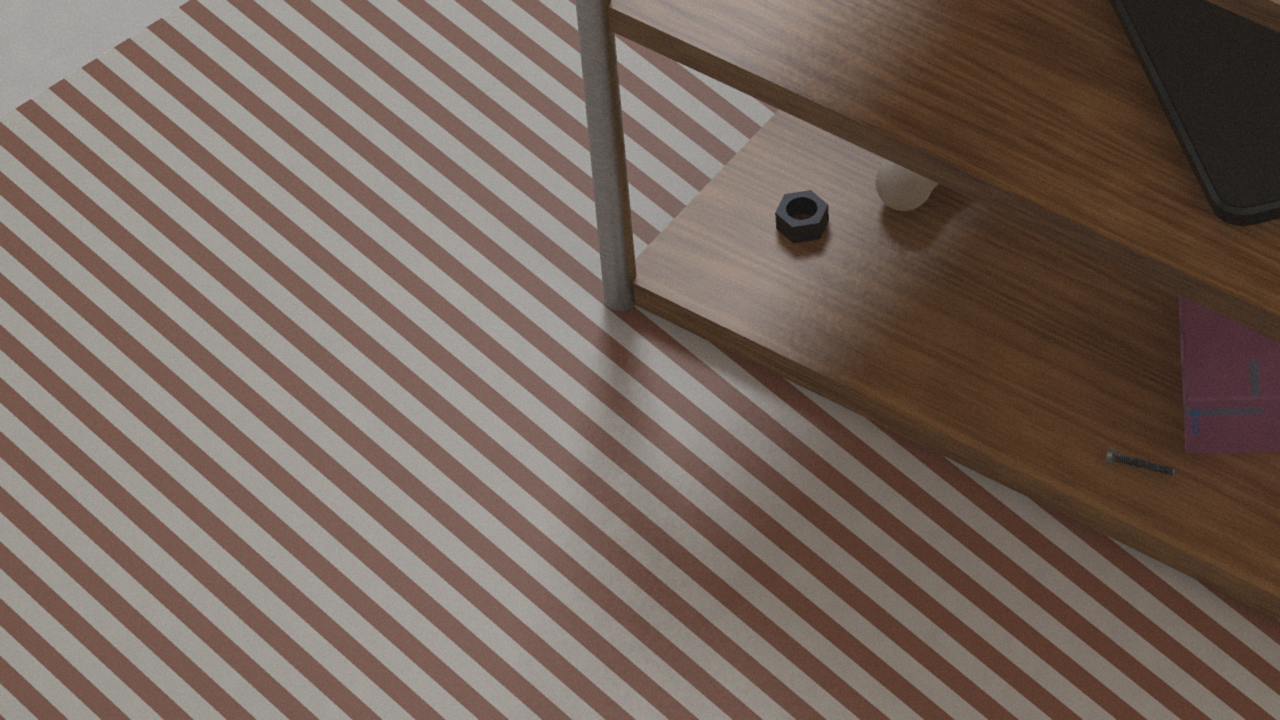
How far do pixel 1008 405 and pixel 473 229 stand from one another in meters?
0.210

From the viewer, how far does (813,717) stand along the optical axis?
187.0cm

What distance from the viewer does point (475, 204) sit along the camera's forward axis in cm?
203.5

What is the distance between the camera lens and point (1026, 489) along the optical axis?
192.3 cm

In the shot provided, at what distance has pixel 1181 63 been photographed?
1845 millimetres

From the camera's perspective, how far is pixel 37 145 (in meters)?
2.068

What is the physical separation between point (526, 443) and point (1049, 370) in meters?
0.177

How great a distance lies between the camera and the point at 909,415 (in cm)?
193.8

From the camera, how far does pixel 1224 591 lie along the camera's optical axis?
74.49 inches

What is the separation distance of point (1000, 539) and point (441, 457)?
0.628 ft

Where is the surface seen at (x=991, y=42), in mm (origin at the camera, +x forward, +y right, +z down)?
(1869, 113, -102)

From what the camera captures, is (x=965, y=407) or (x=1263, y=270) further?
(x=965, y=407)

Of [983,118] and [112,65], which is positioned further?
[112,65]

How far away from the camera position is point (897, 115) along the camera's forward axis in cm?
184.9

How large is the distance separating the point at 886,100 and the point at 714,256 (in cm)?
15.7

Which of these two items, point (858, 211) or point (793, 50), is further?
point (858, 211)

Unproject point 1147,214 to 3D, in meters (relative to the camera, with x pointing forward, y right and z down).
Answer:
(1.813, 0.158, -0.045)
